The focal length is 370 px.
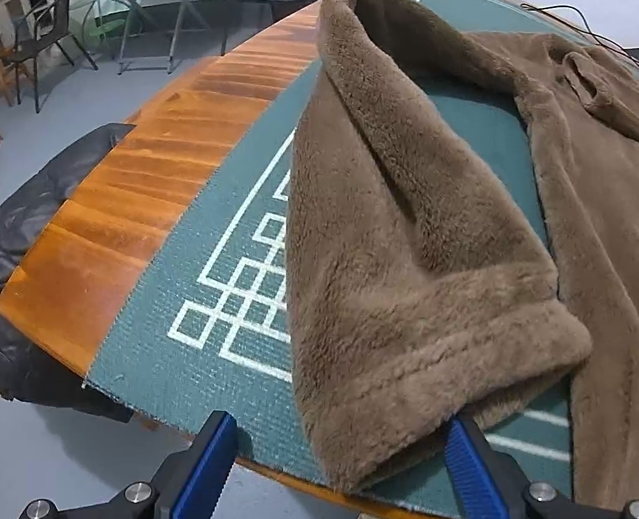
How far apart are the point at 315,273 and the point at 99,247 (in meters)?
0.127

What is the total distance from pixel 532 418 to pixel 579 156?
195 mm

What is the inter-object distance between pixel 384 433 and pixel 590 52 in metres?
0.537

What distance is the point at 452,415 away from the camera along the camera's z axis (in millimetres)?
105

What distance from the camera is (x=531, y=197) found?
195mm

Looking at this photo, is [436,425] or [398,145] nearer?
[436,425]

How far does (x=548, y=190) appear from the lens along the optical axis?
18.5cm

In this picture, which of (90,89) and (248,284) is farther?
(90,89)

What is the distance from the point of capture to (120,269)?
169mm

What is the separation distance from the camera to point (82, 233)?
0.186 meters

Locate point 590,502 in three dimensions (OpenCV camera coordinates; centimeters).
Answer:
(10.7, 9.1, 9.3)

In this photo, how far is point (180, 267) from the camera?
0.543ft

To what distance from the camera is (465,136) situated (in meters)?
0.227

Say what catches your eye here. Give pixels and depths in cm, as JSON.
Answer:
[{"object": "green mat", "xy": [226, 247], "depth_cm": 17.1}, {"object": "brown fleece sleeve", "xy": [408, 247], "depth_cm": 14.2}, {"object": "table", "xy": [135, 193], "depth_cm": 20.1}]

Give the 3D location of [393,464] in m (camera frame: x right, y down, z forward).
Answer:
(0.024, 0.065, 0.105)

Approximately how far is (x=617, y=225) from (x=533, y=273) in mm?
113

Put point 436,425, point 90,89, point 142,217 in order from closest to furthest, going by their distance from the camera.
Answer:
point 436,425 < point 142,217 < point 90,89

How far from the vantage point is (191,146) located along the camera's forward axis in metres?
0.223
